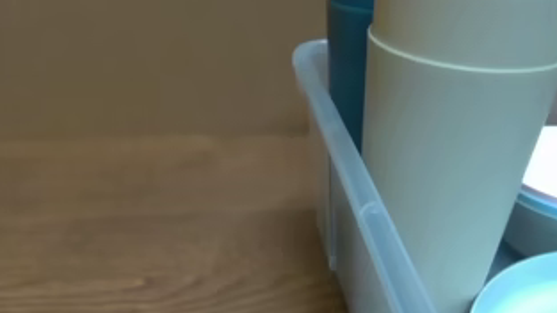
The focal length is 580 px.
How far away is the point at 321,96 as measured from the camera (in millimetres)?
324

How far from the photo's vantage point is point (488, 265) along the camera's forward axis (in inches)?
12.22

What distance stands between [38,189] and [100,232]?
10.6 centimetres

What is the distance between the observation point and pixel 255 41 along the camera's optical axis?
0.584 m

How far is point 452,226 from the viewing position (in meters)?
0.280

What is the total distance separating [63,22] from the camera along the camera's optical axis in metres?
0.572

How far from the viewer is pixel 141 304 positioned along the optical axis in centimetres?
37.0

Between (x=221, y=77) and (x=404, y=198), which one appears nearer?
(x=404, y=198)

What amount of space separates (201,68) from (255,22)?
72 mm

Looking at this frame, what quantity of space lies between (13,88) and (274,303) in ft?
1.287

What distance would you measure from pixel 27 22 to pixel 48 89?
69 mm

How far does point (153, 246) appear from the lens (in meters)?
0.430

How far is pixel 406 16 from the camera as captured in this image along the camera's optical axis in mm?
241

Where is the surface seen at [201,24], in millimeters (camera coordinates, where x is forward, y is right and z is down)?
(575, -74, -128)

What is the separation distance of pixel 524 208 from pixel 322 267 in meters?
0.139

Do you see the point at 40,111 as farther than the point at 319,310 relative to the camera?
Yes

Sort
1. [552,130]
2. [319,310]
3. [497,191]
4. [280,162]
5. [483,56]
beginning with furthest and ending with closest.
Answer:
[280,162], [552,130], [319,310], [497,191], [483,56]

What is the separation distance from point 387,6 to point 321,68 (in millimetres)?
128

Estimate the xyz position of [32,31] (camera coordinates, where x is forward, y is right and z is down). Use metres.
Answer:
(0.575, -0.240, -0.122)

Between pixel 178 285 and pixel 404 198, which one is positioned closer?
pixel 404 198

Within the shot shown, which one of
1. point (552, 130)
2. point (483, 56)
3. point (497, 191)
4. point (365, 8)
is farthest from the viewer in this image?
point (552, 130)

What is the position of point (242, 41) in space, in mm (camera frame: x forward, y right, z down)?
(584, -35, -112)

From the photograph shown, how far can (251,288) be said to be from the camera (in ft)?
1.257
